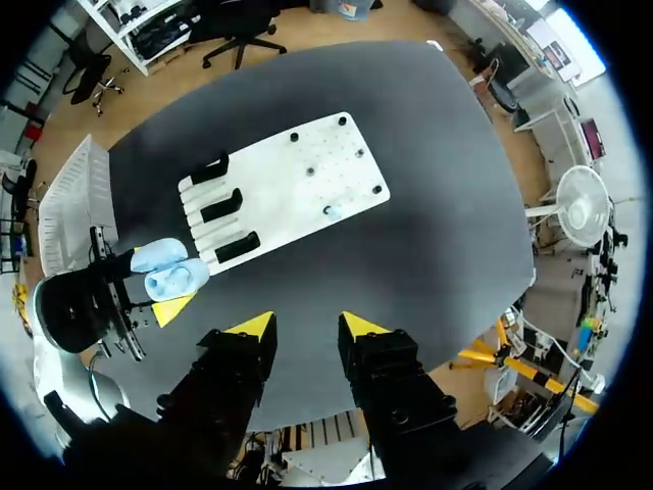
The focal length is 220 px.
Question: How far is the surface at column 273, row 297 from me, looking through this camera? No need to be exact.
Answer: 30 cm

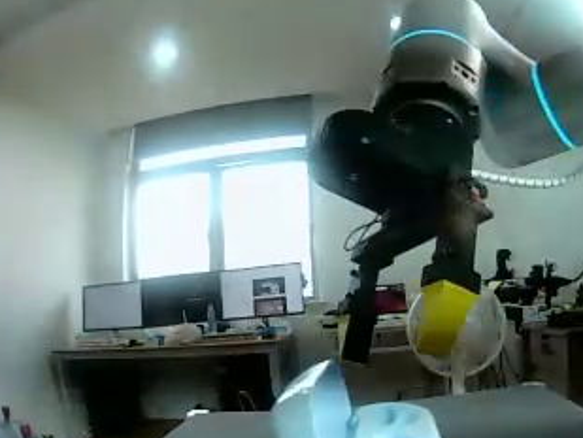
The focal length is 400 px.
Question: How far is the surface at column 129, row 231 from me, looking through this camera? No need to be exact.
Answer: 318 cm

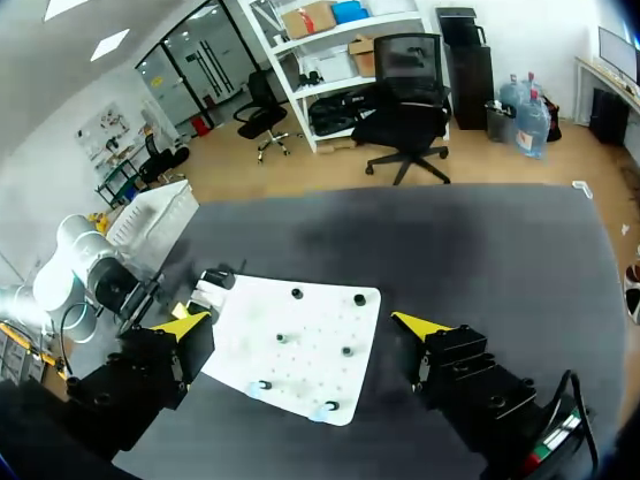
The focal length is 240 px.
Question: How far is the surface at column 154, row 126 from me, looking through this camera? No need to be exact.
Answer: 362 cm

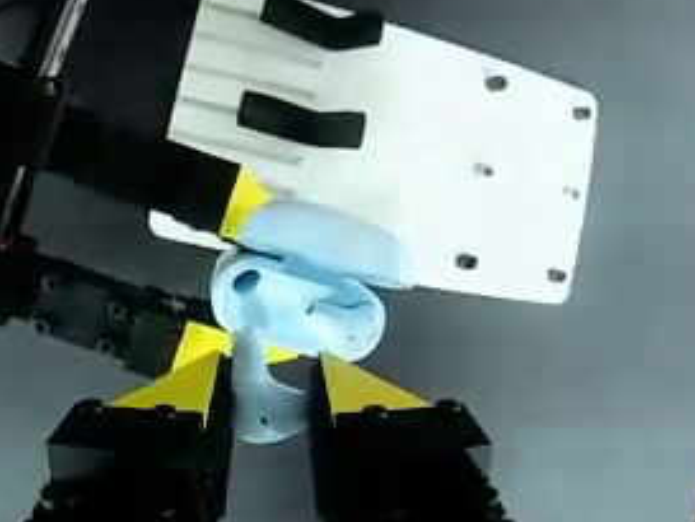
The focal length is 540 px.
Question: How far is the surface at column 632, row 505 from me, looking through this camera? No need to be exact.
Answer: 47 cm

